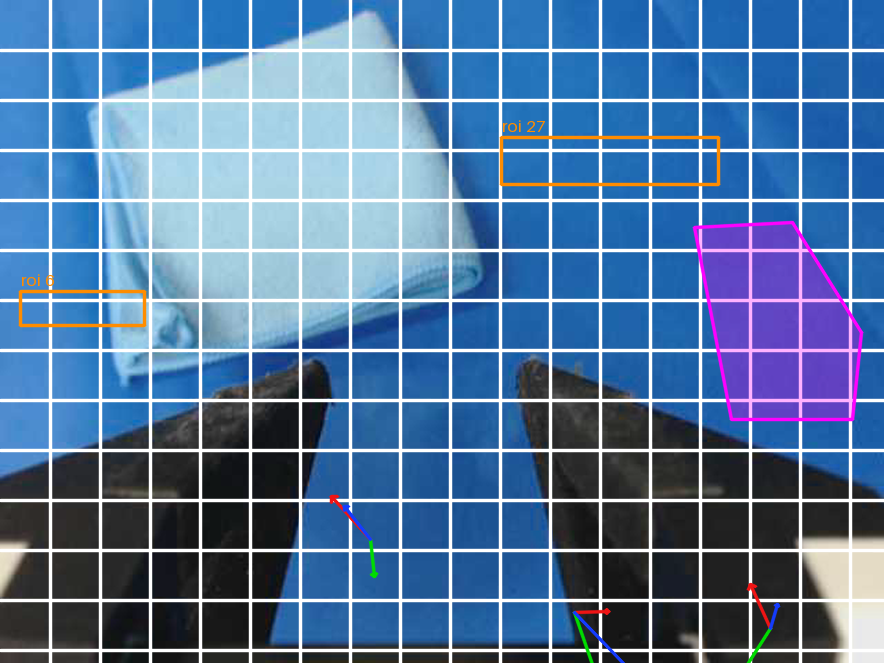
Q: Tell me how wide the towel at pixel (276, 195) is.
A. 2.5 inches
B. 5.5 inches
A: B
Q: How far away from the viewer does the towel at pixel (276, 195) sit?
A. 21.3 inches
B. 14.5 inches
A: B
